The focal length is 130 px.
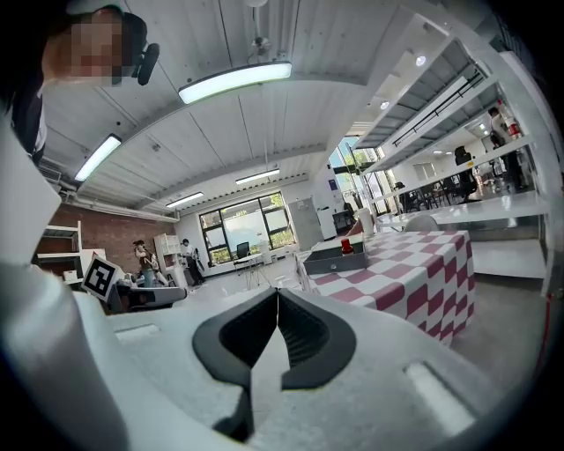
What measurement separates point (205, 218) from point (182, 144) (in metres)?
3.13

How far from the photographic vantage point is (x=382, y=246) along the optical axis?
532mm

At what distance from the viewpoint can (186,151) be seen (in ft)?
6.76

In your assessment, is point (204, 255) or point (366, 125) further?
point (366, 125)

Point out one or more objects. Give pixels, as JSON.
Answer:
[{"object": "person", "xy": [142, 260]}]

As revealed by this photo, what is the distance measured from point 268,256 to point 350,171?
5104 mm

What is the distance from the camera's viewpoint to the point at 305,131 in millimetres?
2588

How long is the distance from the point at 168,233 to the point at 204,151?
390.2 cm

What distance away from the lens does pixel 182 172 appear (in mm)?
2615

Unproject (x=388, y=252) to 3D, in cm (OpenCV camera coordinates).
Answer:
(43.5, 11.7, 43.7)

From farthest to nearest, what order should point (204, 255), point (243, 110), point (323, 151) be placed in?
point (204, 255) → point (323, 151) → point (243, 110)

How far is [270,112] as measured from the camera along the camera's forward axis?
1862mm

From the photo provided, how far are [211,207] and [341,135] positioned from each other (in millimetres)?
4661

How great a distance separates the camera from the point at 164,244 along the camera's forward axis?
359.8 centimetres

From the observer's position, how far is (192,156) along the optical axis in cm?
226.9

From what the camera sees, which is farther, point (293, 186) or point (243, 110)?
point (293, 186)

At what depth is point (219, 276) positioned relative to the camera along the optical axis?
4.41 metres

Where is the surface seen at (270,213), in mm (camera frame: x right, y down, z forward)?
(-281, -334, 4738)
